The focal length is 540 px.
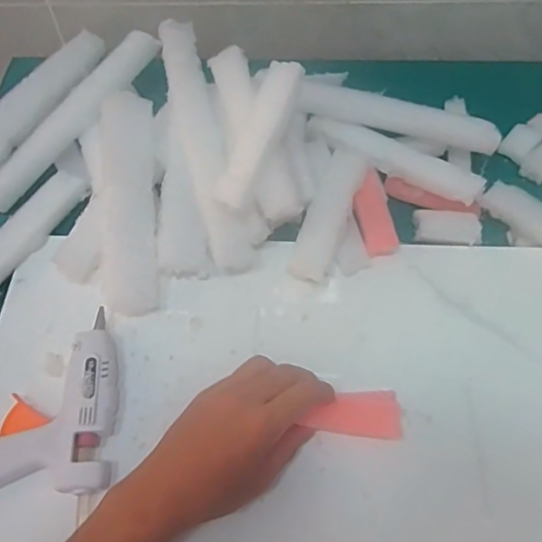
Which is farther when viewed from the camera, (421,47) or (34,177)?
(421,47)

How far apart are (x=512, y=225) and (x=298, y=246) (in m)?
0.205

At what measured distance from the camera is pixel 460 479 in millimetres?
395

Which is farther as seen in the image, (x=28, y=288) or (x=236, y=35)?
(x=236, y=35)

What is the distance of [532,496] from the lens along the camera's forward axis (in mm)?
390

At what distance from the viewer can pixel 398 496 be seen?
1.279 feet

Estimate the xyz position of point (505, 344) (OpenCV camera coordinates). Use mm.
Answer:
(192, 60, 445)

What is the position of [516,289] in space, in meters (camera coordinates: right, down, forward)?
(0.214, 0.016, 0.476)

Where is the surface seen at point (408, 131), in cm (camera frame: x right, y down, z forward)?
(13.8, -14.0, 54.6)

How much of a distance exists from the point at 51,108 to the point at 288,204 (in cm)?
29.2

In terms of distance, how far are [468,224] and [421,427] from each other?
0.197 metres

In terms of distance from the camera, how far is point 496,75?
0.659 m

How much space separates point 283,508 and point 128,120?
0.349m

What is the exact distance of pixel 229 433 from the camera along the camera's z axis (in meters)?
0.340

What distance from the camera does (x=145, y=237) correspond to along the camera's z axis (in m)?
0.464

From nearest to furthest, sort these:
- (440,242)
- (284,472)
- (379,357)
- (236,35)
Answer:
1. (284,472)
2. (379,357)
3. (440,242)
4. (236,35)

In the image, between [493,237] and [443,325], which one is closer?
[443,325]

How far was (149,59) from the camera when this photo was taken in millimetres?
580

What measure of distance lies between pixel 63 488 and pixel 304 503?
0.169m

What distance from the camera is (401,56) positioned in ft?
2.240

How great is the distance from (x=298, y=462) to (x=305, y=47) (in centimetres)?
49.4

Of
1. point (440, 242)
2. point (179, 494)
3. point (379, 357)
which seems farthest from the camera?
point (440, 242)

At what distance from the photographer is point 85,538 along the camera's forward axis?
13.17 inches
